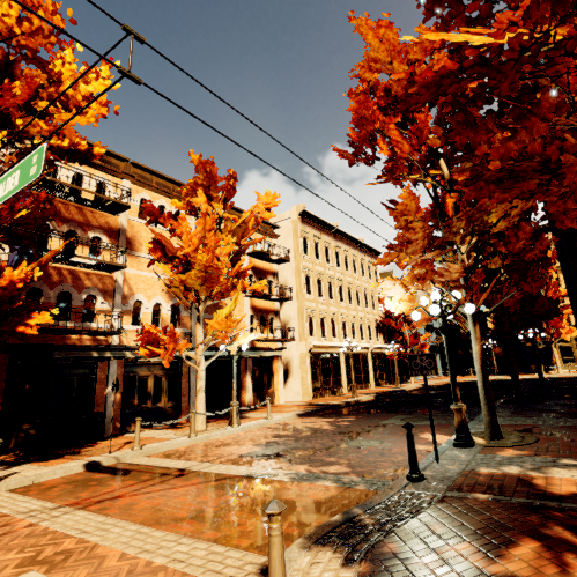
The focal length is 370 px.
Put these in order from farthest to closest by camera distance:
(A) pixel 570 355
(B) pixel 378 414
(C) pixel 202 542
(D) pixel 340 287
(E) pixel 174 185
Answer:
(A) pixel 570 355 > (D) pixel 340 287 > (E) pixel 174 185 > (B) pixel 378 414 > (C) pixel 202 542

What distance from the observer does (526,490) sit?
17.4ft

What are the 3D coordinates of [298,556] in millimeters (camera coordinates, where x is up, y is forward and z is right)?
(-2893, 4243, 132)

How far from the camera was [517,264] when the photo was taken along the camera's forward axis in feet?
27.7

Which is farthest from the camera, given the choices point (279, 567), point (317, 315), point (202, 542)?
point (317, 315)

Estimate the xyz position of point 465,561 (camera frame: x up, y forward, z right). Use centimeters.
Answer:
(-269, 377, 177)

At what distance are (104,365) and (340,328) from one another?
1816 cm

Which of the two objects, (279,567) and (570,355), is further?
(570,355)

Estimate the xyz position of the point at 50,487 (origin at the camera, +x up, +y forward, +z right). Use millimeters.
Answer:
(-4149, 8454, -4983)

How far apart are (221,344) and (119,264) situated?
5125 mm

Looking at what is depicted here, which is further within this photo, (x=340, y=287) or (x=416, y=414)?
(x=340, y=287)

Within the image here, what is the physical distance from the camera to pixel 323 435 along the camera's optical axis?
1196cm

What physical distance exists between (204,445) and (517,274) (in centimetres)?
1017

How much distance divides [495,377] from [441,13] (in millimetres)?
35552

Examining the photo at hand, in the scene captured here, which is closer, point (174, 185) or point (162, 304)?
point (162, 304)

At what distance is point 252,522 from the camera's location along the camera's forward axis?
5.47m

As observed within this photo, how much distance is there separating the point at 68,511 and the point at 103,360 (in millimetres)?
8977

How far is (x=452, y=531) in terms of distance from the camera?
4.33m

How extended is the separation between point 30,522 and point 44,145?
5.81 m

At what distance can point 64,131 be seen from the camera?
9688 millimetres

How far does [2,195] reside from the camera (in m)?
5.43

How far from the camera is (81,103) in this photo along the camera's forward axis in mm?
8575

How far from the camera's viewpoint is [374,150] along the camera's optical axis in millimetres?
10892
